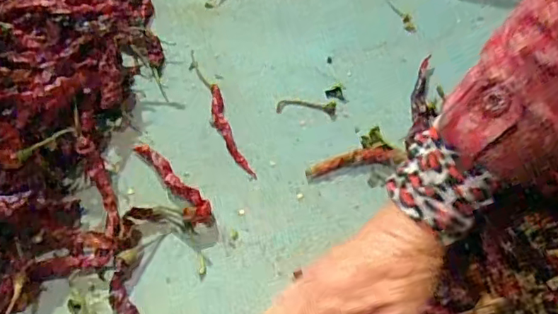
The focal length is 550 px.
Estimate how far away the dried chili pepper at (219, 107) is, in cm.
46.6
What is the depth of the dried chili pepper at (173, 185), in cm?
42.5
